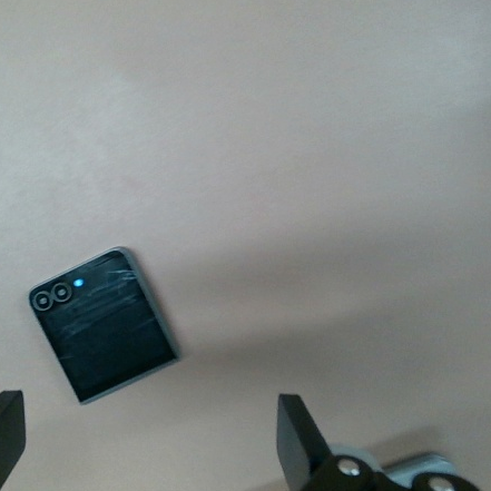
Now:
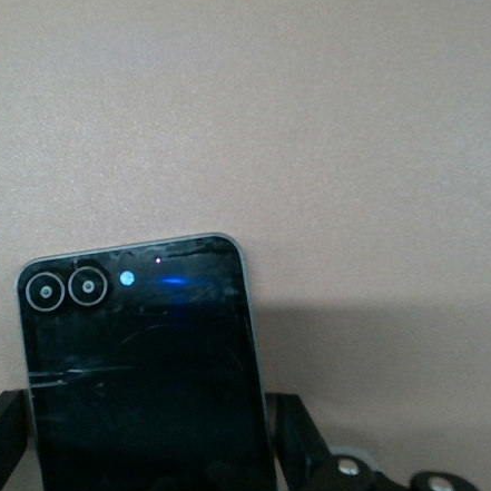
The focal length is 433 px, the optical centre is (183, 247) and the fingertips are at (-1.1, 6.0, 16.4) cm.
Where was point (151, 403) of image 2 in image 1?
[109, 339]
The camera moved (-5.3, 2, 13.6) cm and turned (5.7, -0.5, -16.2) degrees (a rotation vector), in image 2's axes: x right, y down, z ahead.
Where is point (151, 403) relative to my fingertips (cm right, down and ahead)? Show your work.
In image 1: (109, 339)
Lens distortion: small
With the camera's turn undone = (109, 339) rotated by (-5.7, 0.5, 16.2) degrees = (82, 360)
Disparity in x = 82 − 151 = -69 px
Pixels from centre = 82 − 183 = -101 px
Depth = (focal length × move right − pixels from centre × move ahead) / disparity = (433 × (-5.3) − (-101) × 13.6) / (-69) = (-2294.9 − (-1373.6)) / (-69) = -921.3 / (-69) = 13.4 cm
Right of the camera = (x − centre x) × depth / focal length = (151 − 183) × 13.4 / 433 = -1.0 cm
Down from the camera = (y − centre y) × depth / focal length = (403 − 247) × 13.4 / 433 = 4.8 cm
Offset = (right, down, depth) − fingertips = (-1.0, 4.8, 13.4) − (-1.1, 6.0, 16.4) = (0.1, -1.2, -3.0) cm
Between the fingers? maybe
